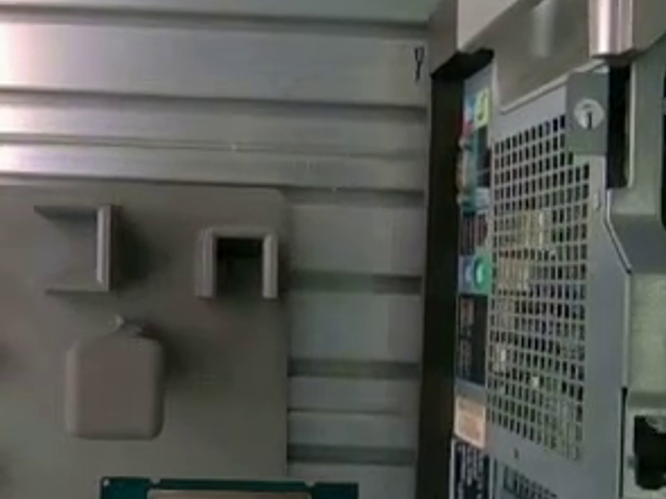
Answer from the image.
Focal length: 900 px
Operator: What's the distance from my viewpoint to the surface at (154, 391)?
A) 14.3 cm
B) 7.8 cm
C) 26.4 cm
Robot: C
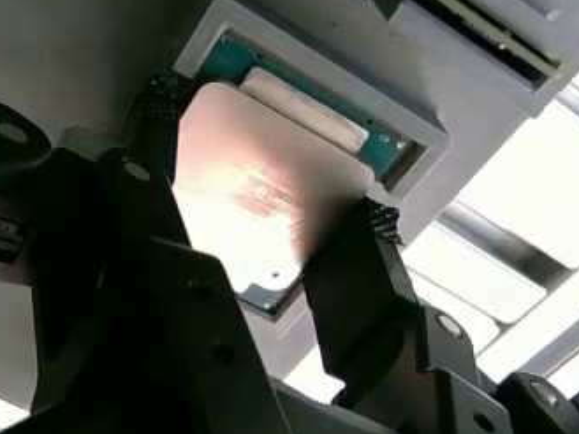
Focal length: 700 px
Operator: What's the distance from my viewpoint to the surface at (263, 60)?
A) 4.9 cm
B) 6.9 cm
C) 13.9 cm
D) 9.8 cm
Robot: C
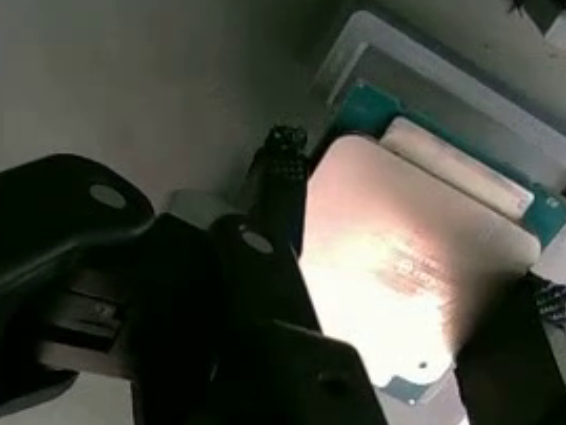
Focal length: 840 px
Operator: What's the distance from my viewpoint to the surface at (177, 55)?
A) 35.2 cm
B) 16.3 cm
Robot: B
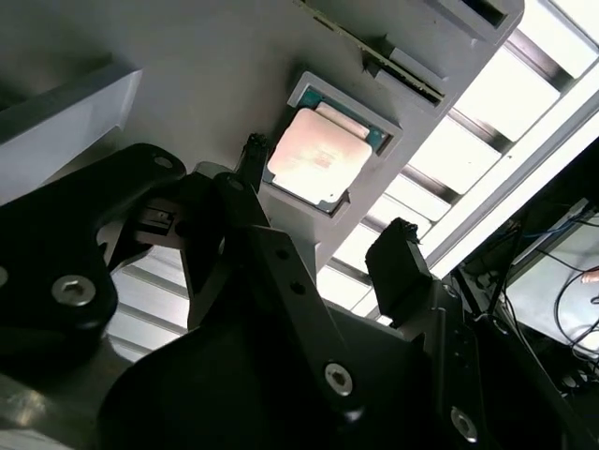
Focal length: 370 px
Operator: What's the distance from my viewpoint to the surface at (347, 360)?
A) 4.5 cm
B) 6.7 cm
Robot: B
